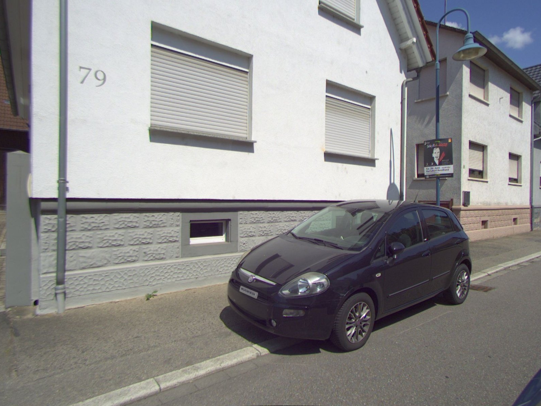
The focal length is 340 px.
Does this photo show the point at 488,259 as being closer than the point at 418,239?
No

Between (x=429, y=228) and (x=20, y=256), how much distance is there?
208 inches

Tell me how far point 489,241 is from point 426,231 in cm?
883

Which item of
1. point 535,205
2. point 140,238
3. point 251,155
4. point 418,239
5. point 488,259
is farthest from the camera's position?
point 535,205

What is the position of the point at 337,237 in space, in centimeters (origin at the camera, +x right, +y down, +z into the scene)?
(111, 53, 546)

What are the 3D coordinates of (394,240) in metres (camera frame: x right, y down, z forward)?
(1.74, 0.50, 4.66)

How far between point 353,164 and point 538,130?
14373 millimetres

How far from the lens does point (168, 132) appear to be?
5.05m

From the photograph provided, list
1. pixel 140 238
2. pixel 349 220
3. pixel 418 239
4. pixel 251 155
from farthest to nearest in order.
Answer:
pixel 251 155 → pixel 349 220 → pixel 140 238 → pixel 418 239

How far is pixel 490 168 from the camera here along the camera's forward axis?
1266 cm

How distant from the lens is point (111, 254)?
4.67 metres

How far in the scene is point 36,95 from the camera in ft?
13.5

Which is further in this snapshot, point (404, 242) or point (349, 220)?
point (349, 220)

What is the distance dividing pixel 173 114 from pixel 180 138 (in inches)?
15.2

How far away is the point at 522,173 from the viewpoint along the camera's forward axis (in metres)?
15.3

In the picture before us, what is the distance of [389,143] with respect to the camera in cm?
836

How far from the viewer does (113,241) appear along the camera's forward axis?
470cm

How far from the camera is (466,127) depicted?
37.2ft

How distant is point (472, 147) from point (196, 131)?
10915mm

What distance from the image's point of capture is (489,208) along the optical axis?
12.6m

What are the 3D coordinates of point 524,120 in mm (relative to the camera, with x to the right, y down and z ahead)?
(11830, -3669, 15099)

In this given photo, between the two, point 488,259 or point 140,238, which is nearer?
point 140,238

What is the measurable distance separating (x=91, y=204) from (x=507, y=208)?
609 inches
